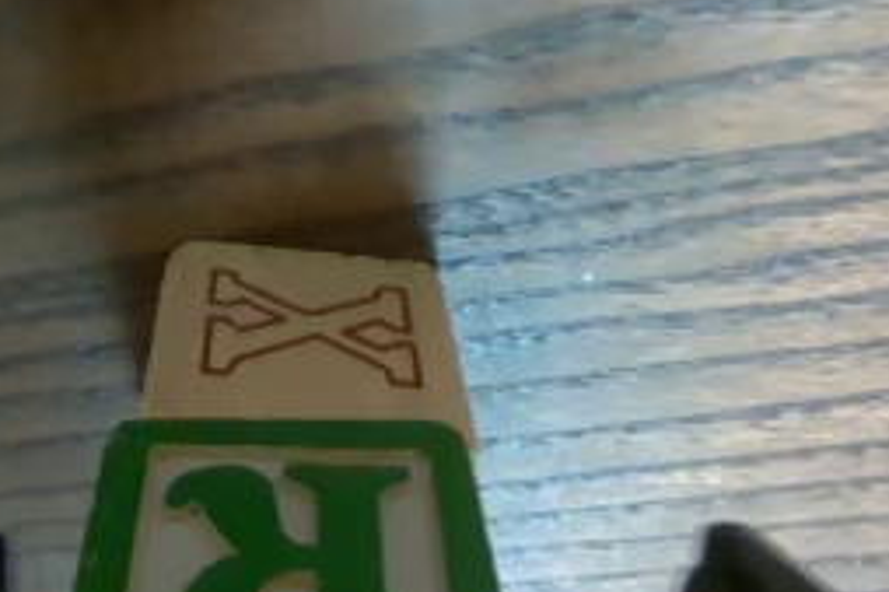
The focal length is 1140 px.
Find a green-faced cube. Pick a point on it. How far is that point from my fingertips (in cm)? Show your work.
Where the fingertips would meet: pixel (294, 587), depth ≈ 9.5 cm
Green-faced cube: pixel (288, 565), depth ≈ 8.2 cm
Ahead = object depth − fingertip depth = 8.2 − 9.5 = -1.3 cm
Right of the fingertips ≈ 0.0 cm
Down from the fingertips ≈ -0.6 cm
Distance = √(ahead² + right² + down²) = √((-1.3)² + 0.0² + (-0.6)²) = 1.4 cm
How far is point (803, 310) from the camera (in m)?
0.13
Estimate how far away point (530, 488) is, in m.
0.14
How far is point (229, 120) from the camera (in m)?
0.12
